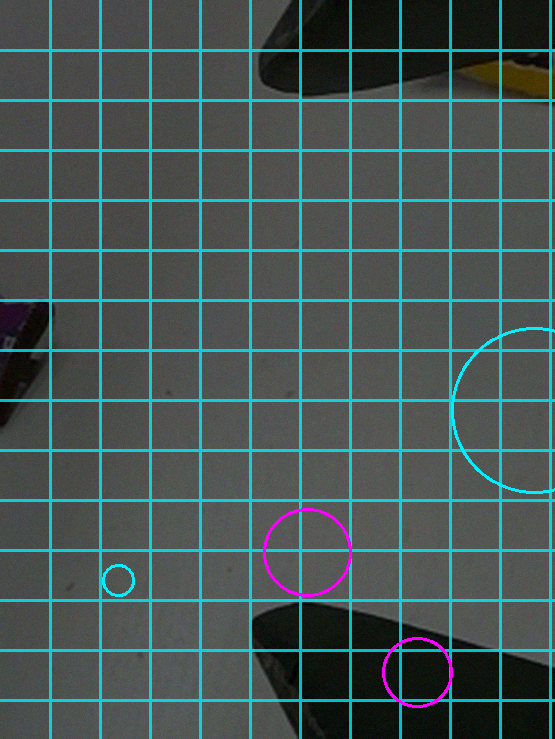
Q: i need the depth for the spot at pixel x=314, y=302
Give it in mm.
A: 430 millimetres, roughly.
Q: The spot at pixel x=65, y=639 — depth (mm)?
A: Roughly 372 millimetres from the viewpoint.
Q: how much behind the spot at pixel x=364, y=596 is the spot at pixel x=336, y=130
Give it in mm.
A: I'd say 125 millimetres.
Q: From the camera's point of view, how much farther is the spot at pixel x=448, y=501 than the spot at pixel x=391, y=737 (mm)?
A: About 260 millimetres.
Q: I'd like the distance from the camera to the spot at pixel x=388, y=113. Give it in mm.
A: Depth: 479 millimetres.
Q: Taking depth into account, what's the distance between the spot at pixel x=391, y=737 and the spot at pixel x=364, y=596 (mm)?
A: ~252 millimetres
